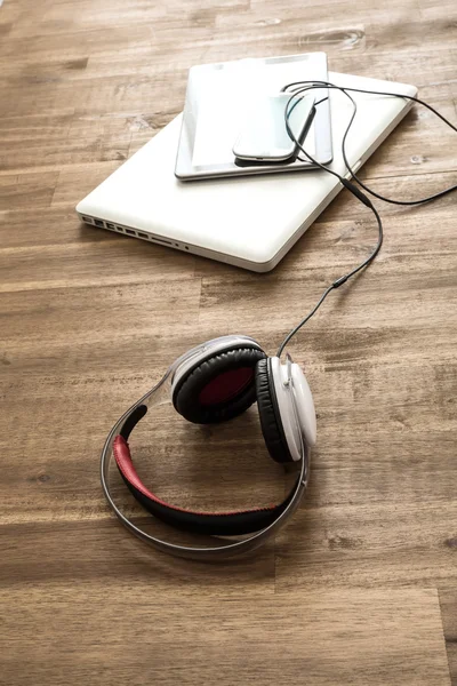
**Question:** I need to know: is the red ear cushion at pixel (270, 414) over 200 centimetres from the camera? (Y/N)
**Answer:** N

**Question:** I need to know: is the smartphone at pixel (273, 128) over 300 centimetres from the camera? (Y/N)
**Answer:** N

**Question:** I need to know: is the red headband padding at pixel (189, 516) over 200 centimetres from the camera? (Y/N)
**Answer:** N

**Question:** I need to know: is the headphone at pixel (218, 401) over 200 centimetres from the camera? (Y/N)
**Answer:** N

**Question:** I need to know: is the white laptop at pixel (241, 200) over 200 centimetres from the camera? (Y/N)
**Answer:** N

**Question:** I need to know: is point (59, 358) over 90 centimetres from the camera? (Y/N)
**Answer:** Y

